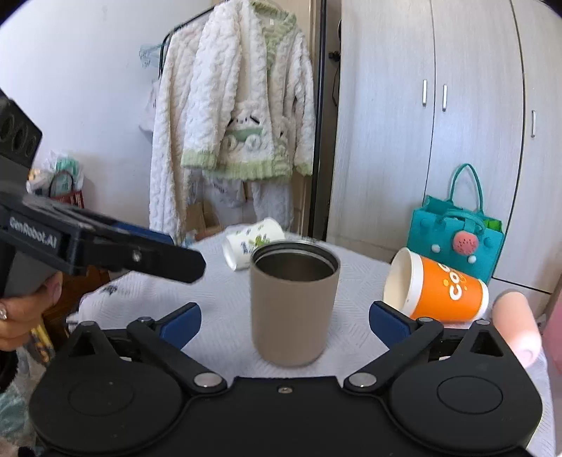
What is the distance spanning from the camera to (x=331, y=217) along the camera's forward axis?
3.305 feet

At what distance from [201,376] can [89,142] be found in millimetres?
1429

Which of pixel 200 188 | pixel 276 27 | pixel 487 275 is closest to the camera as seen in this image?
pixel 487 275

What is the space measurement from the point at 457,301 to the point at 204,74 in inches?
29.65

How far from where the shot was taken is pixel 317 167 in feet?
2.585

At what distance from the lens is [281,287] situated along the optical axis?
0.186m

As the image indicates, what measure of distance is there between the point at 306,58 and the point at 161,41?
3.016 feet

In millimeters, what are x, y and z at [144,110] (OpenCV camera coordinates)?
(-759, -732, 1138)

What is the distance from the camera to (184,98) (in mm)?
797

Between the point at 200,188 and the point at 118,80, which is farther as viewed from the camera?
the point at 200,188

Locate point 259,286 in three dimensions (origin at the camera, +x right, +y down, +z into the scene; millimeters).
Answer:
(-19, 32, 199)

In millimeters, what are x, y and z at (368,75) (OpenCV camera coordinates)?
(296, -598, 744)

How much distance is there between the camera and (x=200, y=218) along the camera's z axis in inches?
57.81

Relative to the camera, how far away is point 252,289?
0.704ft

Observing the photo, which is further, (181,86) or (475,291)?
(181,86)

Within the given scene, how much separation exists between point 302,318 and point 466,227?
0.638 m

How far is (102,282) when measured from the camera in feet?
2.969

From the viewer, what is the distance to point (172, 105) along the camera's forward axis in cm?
79.6

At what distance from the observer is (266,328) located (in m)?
0.212

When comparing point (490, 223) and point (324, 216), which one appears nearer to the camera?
point (490, 223)

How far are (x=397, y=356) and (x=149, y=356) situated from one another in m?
0.070

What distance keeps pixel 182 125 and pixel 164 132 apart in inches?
3.06

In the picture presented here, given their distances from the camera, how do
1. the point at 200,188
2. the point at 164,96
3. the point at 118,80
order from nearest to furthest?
the point at 164,96
the point at 118,80
the point at 200,188
